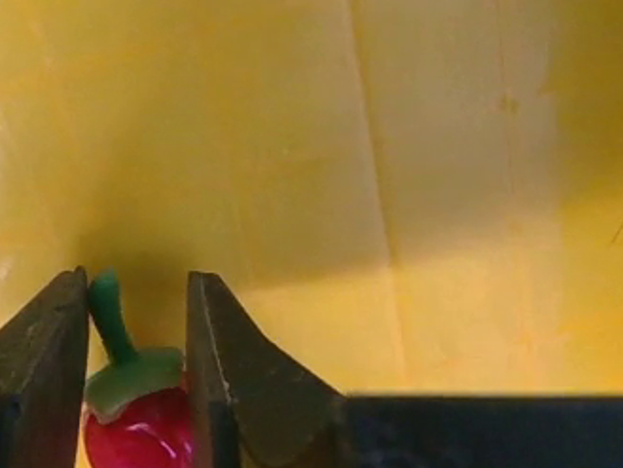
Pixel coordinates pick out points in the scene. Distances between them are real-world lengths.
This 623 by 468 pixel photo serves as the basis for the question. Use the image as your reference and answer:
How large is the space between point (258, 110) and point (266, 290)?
0.04 metres

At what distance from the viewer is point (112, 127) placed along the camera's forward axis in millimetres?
137

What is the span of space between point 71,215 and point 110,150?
14 mm

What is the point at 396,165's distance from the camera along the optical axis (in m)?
0.15

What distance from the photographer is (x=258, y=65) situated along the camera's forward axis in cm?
13.9

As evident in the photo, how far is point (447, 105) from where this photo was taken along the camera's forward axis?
15.2 centimetres

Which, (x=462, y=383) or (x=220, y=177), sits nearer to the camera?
(x=220, y=177)

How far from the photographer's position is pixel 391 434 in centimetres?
3.5

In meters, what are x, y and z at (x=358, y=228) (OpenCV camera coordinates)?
(0.008, -0.001, 0.159)

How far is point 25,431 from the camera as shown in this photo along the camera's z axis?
85 millimetres

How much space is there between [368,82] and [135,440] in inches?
2.88

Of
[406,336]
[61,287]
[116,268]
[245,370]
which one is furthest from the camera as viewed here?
[406,336]

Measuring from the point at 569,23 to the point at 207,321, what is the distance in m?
0.08

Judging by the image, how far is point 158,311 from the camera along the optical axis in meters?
0.16

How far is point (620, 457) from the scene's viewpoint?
3.6cm

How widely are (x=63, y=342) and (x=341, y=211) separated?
0.06 m

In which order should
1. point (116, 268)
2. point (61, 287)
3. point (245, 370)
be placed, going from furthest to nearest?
point (116, 268), point (61, 287), point (245, 370)

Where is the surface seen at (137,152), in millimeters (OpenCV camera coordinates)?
(-31, -14, 140)

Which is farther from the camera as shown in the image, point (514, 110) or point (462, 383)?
point (462, 383)

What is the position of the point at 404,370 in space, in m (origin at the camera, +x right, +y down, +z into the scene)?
(0.018, 0.028, 0.179)

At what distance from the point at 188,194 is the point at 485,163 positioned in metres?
0.06

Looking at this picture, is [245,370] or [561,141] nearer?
[245,370]

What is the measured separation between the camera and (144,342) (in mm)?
158
